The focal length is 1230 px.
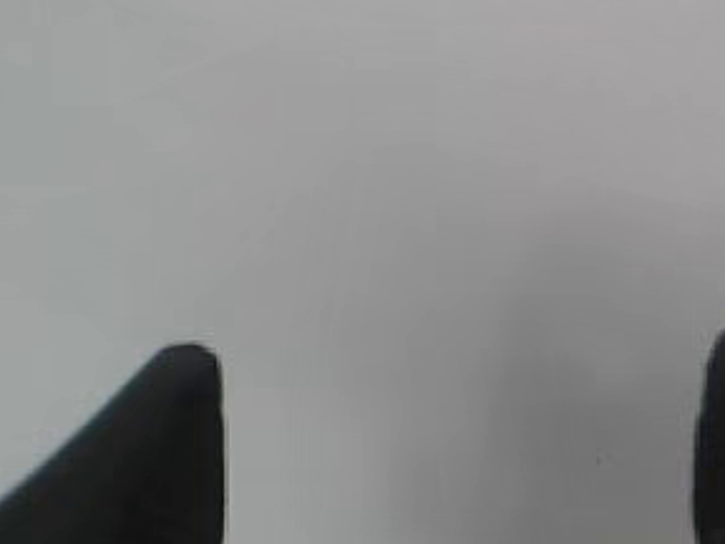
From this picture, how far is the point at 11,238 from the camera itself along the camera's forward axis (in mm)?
344

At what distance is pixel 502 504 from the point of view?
1.164 feet

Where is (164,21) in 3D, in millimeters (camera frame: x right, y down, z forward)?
(-53, -67, 328)

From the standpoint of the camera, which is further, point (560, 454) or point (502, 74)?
point (560, 454)

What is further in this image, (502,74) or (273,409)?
(273,409)

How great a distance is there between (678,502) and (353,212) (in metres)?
0.121

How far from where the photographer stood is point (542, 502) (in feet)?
1.162

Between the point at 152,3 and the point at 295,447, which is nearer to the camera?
the point at 152,3

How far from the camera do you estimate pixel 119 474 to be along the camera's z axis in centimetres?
9.5

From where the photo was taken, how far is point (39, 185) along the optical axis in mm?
340

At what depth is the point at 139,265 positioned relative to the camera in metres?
0.344

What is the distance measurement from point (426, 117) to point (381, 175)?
2.0 cm

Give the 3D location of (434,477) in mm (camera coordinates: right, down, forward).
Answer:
(20, 56, 354)

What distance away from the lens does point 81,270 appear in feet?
1.131

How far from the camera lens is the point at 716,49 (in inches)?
12.71

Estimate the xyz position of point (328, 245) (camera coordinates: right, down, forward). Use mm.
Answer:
(-9, -7, 340)

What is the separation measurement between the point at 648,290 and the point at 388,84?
91 millimetres

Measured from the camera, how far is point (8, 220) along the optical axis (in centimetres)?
34.2

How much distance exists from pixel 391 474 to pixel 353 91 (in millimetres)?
107

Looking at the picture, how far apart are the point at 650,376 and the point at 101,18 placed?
0.178m

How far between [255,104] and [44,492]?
246mm
